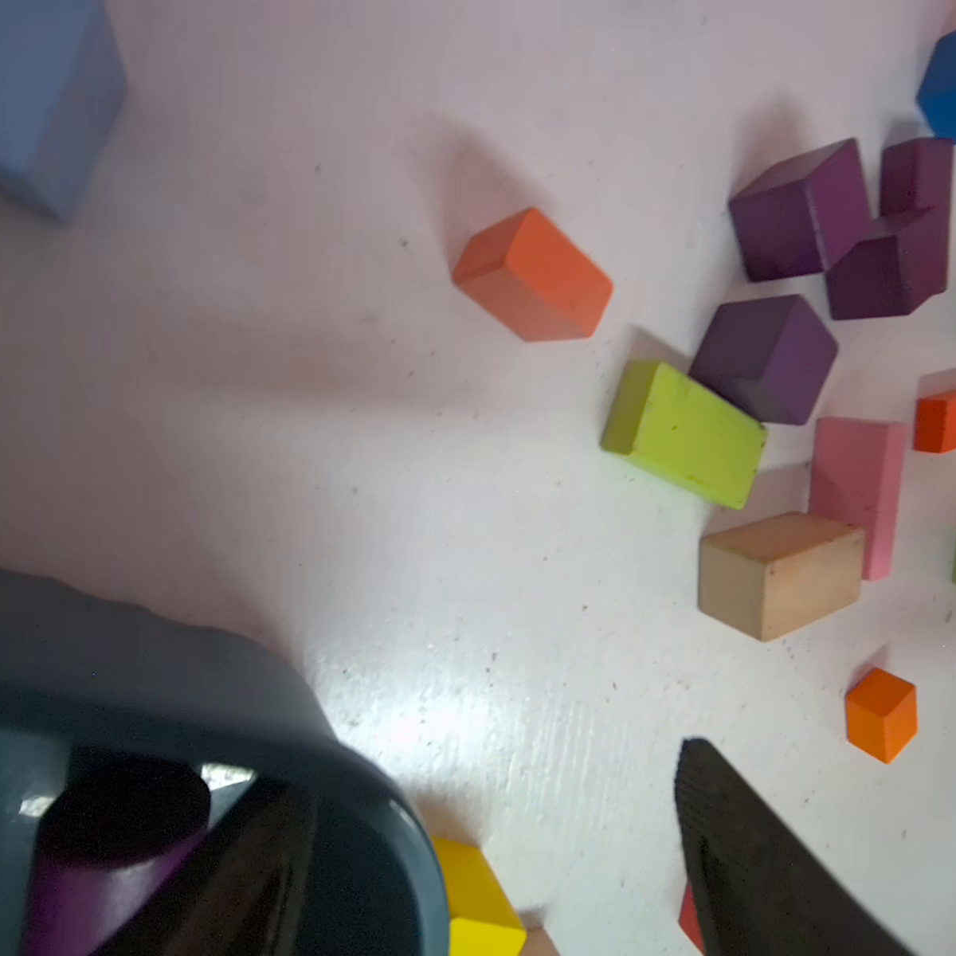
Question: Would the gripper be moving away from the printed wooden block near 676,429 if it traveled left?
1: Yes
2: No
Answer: 1: Yes

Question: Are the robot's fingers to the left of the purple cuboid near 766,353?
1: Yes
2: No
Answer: 1: Yes

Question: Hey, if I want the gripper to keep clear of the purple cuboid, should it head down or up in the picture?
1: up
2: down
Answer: 2: down

